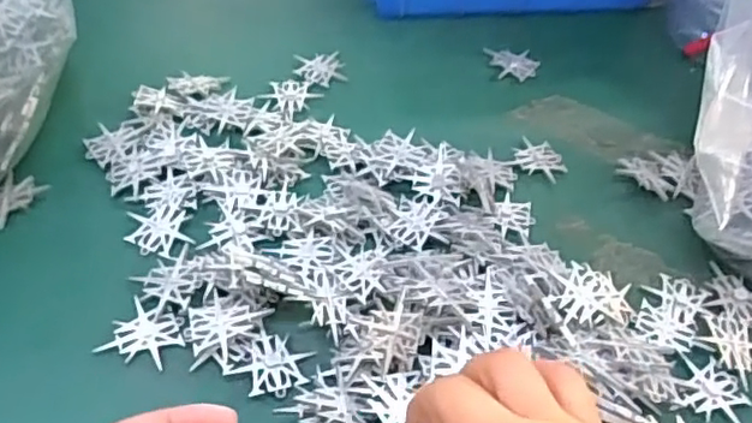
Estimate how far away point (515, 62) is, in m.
0.493
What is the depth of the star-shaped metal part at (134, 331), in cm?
33.2
